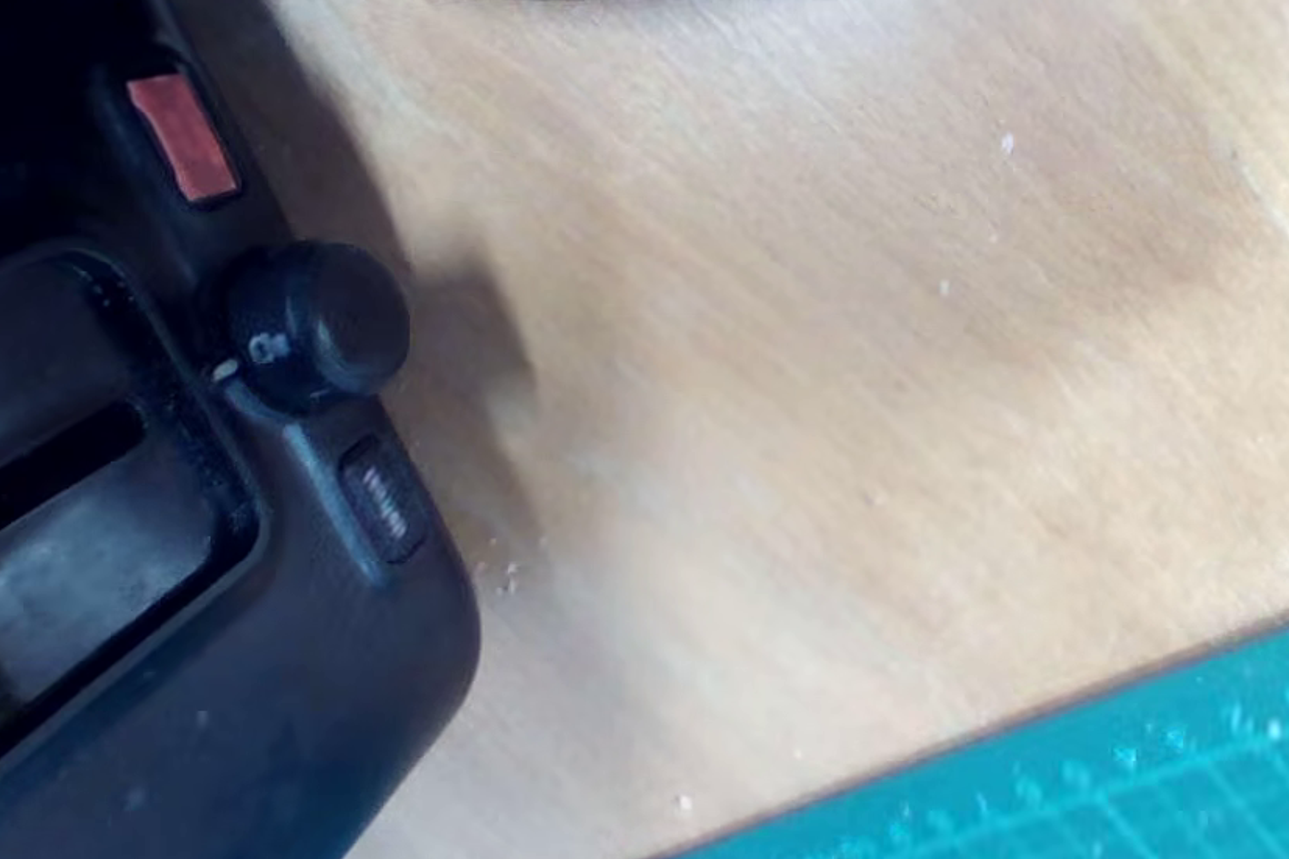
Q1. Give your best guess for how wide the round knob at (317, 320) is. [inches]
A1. About 1.4 inches

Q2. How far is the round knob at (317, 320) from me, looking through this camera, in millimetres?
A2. About 234 millimetres

